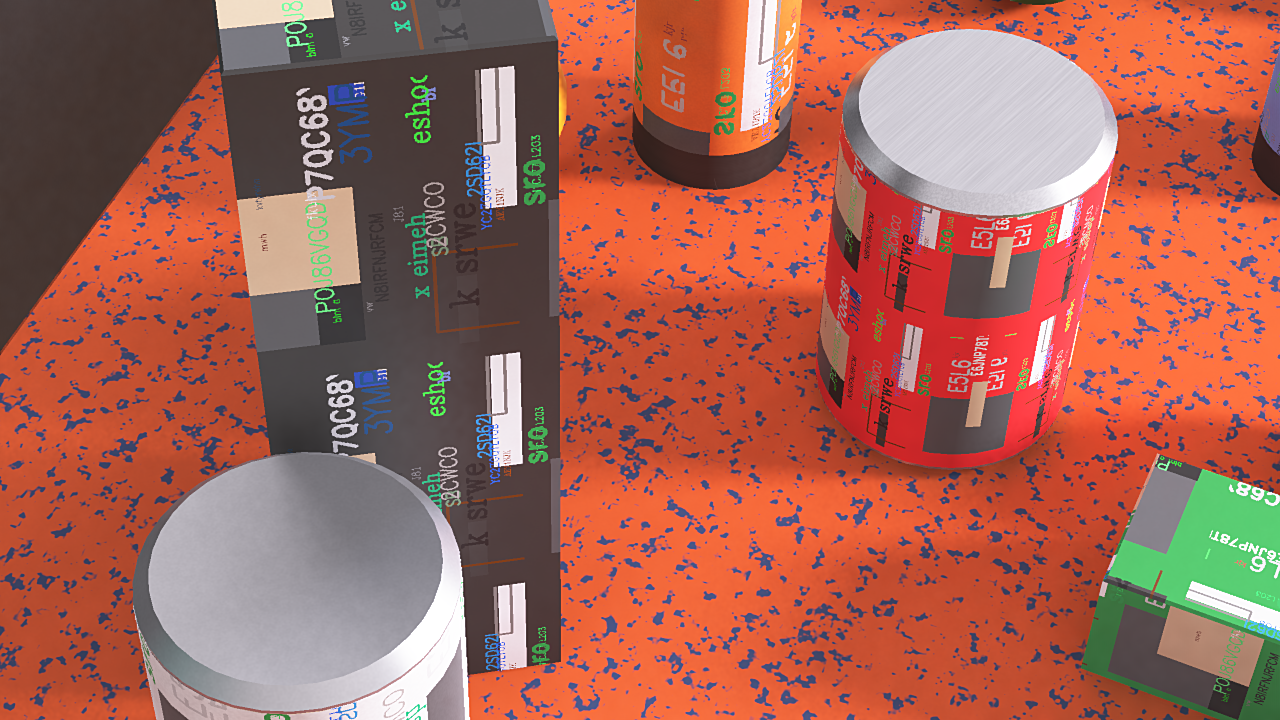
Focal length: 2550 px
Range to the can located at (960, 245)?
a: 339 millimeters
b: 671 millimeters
b: 671 millimeters
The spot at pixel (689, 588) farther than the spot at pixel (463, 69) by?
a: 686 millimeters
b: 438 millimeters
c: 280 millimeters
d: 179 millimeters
d: 179 millimeters
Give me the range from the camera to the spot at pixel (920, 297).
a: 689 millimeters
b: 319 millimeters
a: 689 millimeters
